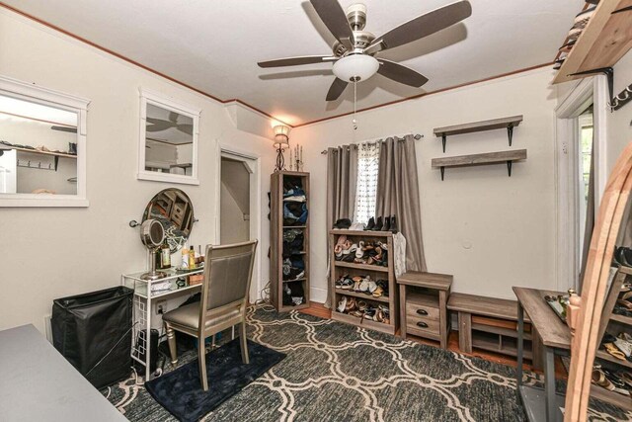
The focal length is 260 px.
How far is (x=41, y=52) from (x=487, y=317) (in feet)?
13.5

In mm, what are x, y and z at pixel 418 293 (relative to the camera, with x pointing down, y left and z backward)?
(901, -1124, -2889)

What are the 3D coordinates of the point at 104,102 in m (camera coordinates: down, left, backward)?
(-0.90, 1.76, -2.18)

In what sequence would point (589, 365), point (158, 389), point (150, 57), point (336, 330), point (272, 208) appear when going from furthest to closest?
point (272, 208) → point (336, 330) → point (150, 57) → point (158, 389) → point (589, 365)

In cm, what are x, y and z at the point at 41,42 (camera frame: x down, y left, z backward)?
(-120, 195, -187)

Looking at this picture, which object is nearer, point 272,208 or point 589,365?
point 589,365

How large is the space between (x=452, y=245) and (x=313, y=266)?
1.88 meters

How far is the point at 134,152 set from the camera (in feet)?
7.77

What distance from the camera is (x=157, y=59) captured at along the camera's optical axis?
92.1 inches

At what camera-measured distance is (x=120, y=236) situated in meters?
2.28

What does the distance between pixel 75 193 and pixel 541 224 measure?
4.00 metres

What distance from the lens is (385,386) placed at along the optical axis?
75.8 inches

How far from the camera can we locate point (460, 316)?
2.43m

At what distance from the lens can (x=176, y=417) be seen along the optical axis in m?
1.63

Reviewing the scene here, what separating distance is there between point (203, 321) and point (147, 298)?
0.53 m

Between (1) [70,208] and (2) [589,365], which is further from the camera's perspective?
(1) [70,208]

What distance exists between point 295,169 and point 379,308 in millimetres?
2307

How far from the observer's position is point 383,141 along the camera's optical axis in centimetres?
325

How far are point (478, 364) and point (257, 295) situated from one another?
2641 millimetres

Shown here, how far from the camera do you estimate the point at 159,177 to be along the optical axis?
2.53 meters

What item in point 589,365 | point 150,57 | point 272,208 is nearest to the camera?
point 589,365

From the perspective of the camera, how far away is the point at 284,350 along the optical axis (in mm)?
2432

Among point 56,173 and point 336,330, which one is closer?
point 56,173
